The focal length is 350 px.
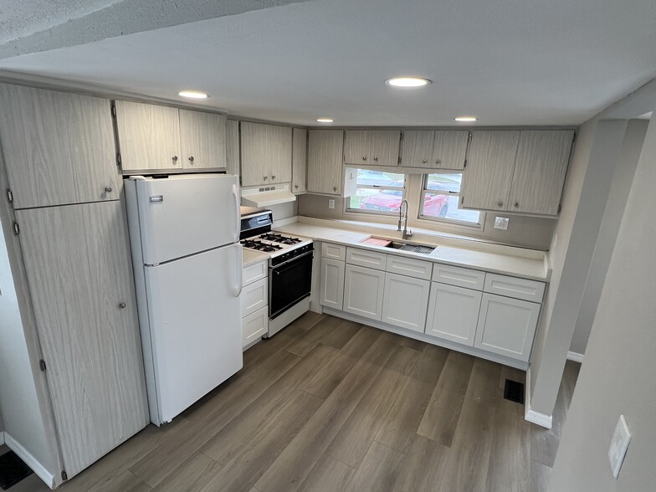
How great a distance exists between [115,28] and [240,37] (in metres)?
0.30

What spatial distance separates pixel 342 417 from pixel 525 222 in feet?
8.26

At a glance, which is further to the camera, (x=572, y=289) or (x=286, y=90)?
(x=572, y=289)

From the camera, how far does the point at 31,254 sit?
1.67 m

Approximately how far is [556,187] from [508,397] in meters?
1.80

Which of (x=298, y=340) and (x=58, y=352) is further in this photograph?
(x=298, y=340)

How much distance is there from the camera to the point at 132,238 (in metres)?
2.09

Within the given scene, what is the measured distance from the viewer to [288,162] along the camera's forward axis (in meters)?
3.85

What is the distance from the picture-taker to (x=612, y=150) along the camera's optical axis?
77.9 inches

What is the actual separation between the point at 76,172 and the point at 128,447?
5.70 ft

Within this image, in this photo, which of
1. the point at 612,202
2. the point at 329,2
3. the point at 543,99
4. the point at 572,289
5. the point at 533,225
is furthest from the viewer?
the point at 533,225

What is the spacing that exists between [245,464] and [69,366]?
1.17 metres

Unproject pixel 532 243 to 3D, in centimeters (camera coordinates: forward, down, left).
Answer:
(345, -3, -202)

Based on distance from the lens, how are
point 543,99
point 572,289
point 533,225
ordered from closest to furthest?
point 543,99 → point 572,289 → point 533,225

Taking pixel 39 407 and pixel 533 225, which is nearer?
pixel 39 407

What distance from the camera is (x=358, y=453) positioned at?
2.28 meters

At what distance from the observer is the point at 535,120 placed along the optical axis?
8.48 feet

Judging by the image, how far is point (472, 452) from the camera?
7.61 feet

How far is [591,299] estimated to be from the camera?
3166mm

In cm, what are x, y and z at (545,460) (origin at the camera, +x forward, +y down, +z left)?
(228, 140, -142)

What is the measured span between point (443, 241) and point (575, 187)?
4.96ft

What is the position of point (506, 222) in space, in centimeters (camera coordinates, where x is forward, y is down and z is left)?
(354, -24, -181)

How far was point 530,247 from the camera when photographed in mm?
3449
